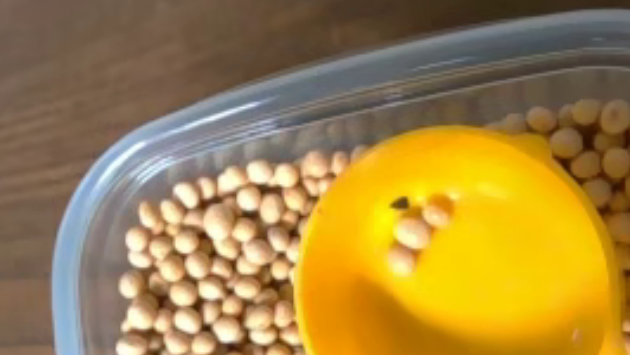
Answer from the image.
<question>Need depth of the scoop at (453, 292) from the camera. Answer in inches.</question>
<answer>roughly 7.2 inches</answer>
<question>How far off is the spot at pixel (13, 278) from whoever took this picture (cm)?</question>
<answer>roughly 27.4 centimetres</answer>
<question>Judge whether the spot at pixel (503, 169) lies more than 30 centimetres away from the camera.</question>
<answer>no</answer>
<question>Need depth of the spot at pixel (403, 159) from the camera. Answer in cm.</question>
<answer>roughly 17.8 centimetres</answer>
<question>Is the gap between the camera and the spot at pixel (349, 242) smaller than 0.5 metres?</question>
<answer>yes</answer>
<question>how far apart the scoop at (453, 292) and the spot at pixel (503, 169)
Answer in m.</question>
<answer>roughly 0.031 metres</answer>
